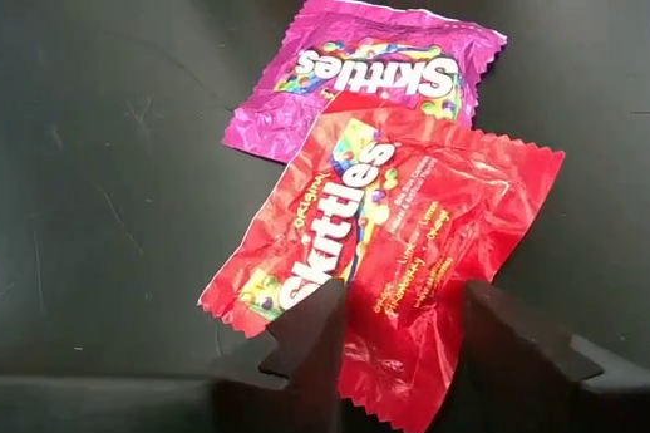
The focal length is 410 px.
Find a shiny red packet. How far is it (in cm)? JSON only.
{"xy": [399, 208], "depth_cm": 10.6}
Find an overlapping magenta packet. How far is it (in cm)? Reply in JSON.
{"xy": [410, 57], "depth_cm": 12.8}
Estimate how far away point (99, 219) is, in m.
0.136
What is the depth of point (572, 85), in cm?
12.4
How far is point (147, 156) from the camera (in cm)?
14.2
